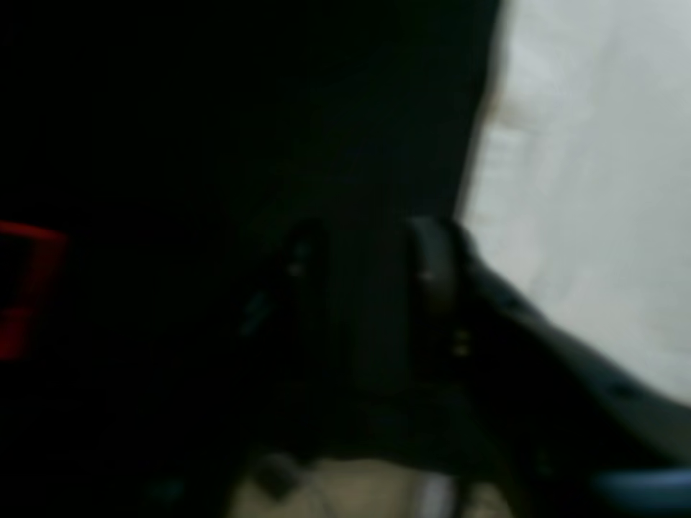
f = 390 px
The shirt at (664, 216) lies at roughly 0.20 meters from the camera.
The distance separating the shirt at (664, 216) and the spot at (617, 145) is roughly 0.05 meters.
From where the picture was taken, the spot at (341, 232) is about 0.20 meters away.
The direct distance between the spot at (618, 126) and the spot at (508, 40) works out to 0.08 meters.
